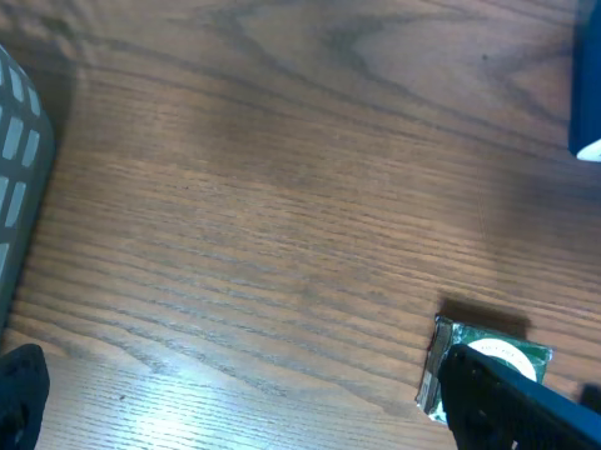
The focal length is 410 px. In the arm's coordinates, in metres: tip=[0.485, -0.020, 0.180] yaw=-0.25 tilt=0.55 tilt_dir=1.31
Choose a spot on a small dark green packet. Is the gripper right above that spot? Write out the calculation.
Small dark green packet: pixel (525, 355)
Going straight down, the gripper lands at: (236, 299)
Gap right in the picture ≈ 0.178 m
Gap up in the picture ≈ -0.031 m
Picture right, in the arm's axes = (cos(yaw), sin(yaw)) = (cos(-0.25), sin(-0.25)) = (0.969, -0.247)
Picture up, in the arm's axes = (-sin(yaw), cos(yaw)) = (0.247, 0.969)
Move = gap right × picture right + gap up × picture up = 0.178 × (0.969, -0.247) + (-0.031) × (0.247, 0.969) = (0.165, -0.074) m
New position = tip + move = (0.485, -0.020) + (0.165, -0.074) = (0.650, -0.094) m
Length of the move = √(0.165² + (-0.074)²) = 0.181 m
Lined up (within 0.02 m)? 0.181 ≥ 0.02, so no
